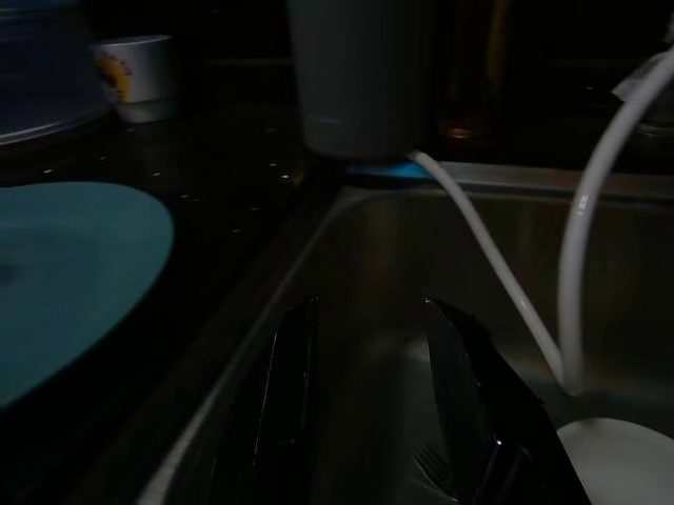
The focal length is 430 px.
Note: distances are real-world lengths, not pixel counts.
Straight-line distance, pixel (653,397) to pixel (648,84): 30.9 cm.
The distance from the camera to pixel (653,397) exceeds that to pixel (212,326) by 18.0 cm.
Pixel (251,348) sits 22.1 cm from the camera.
